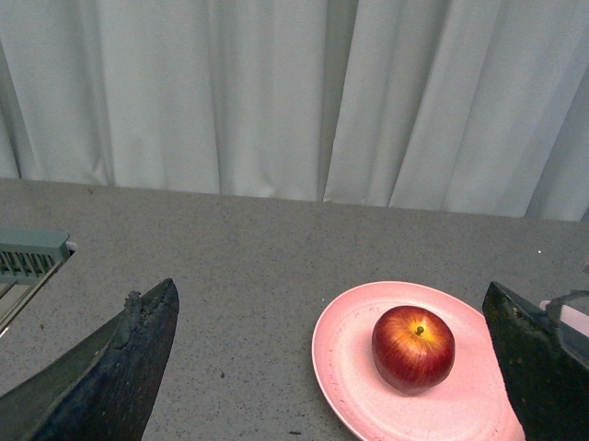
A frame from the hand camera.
Determine the distance from the surface at [490, 189] to the apple at [413, 347]. Give it in centimeters. 47
From where this photo was taken, how far away is the plate at [350, 367]? Give it in centimeters. 40
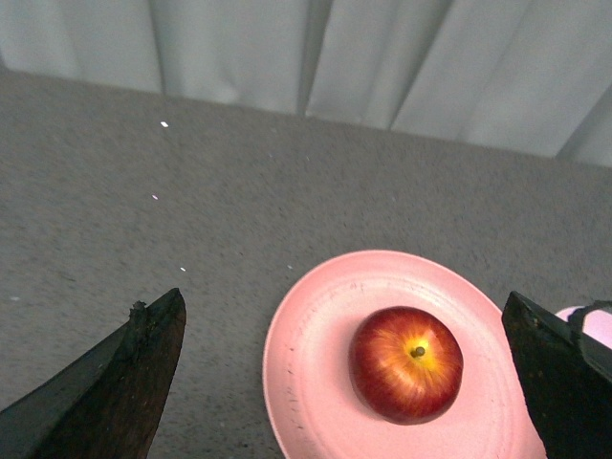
Determine the distance from the apple at [404, 363] to the plate at [311, 354]. Give it in centimeters. 9
From where this photo was taken, how far away is the apple at [404, 363]? Give it in centimeters. 25
